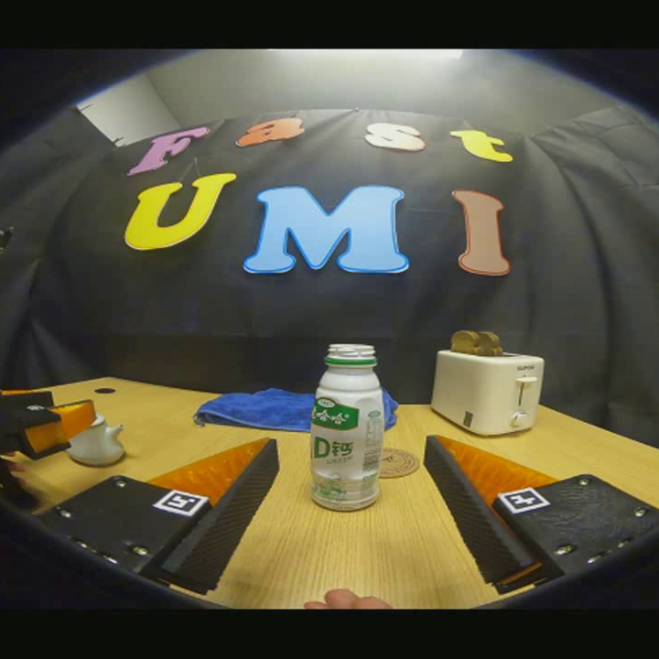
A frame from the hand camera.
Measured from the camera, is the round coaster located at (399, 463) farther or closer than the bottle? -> Farther
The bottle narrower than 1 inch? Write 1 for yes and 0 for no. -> 0
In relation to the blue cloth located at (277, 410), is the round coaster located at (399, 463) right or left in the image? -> Right
